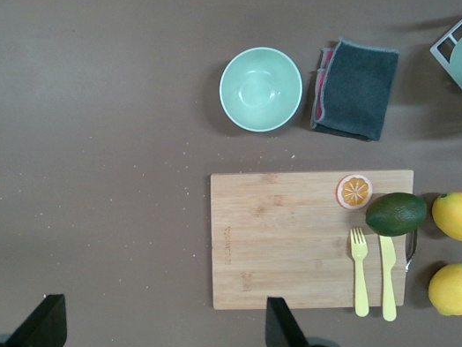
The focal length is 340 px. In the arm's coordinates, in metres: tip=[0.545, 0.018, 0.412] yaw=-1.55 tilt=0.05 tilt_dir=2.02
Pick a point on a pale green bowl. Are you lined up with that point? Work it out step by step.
Pale green bowl: at (261, 86)
Spot straight below the gripper: (193, 182)
Error right in the picture ≈ 0.108 m
Error up in the picture ≈ 0.152 m
Picture right, in the arm's axes = (cos(yaw), sin(yaw)) = (cos(-1.55), sin(-1.55)) = (0.021, -1.000)
Picture up, in the arm's axes = (-sin(yaw), cos(yaw)) = (1.000, 0.021)
Move = error right * picture right + error up * picture up = 0.108 * (0.021, -1.000) + 0.152 * (1.000, 0.021) = (0.154, -0.105) m
Goal = tip + move = (0.545, 0.018) + (0.154, -0.105) = (0.699, -0.087) m
Distance to move = sqrt(0.154^2 + (-0.105)^2) = 0.186 m
Lined up (within 0.02 m)? 0.186 >= 0.02, so no
